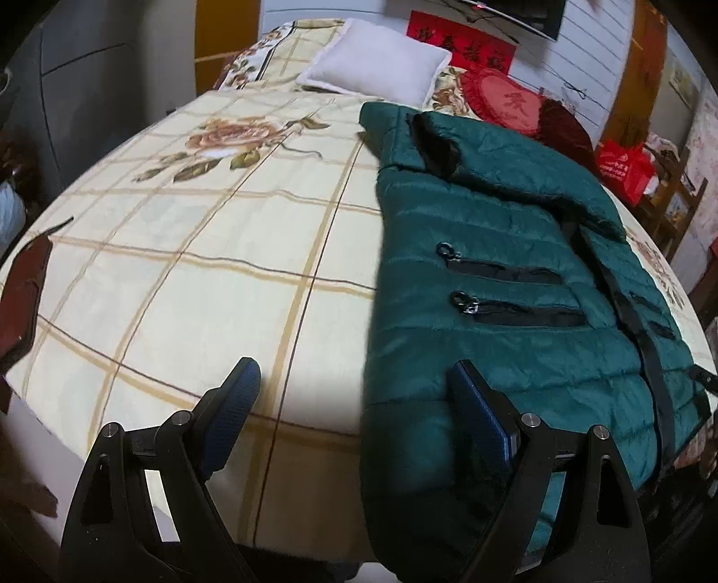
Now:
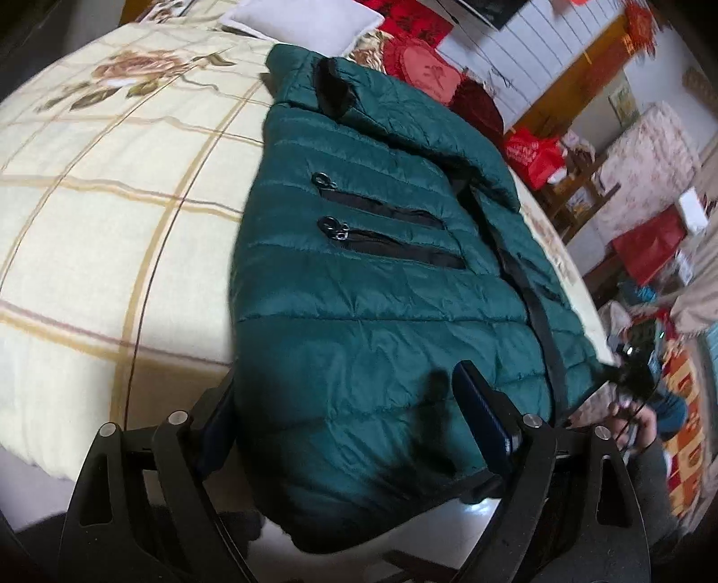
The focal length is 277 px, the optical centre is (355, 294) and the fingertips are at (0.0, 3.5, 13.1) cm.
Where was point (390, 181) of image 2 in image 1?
[507, 240]
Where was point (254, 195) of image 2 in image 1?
[385, 273]
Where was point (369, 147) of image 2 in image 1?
[483, 205]
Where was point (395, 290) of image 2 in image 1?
[522, 362]
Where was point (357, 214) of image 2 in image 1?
[484, 282]
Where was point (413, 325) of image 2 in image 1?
[537, 395]
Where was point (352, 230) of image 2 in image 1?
[482, 302]
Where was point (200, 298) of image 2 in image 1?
[339, 378]
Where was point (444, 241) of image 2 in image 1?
[563, 298]
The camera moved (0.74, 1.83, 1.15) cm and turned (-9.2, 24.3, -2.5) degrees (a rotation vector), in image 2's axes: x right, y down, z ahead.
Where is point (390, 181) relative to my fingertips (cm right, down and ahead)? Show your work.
Same point in image 1: (507, 240)
Lens distortion: too large to triangulate
Estimated depth ≈ 22.4 cm
Right of the camera ≈ 3.0 cm
Down from the camera ≈ -9.8 cm
From the fingertips = (right, down, depth) − fingertips = (3.0, -9.8, 22.4) − (0.0, 3.5, 13.1) = (3.0, -13.3, 9.3) cm
Is that point where the fingertips would close? no
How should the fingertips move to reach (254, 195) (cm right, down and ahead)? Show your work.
Same point in image 1: (385, 273)
Lens distortion: too large to triangulate
Estimated depth ≈ 14.9 cm
Right of the camera ≈ -6.0 cm
Down from the camera ≈ -5.9 cm
From the fingertips = (right, down, depth) − fingertips = (-6.0, -5.9, 14.9) − (0.0, 3.5, 13.1) = (-6.0, -9.4, 1.8) cm
Is that point where the fingertips would close? no
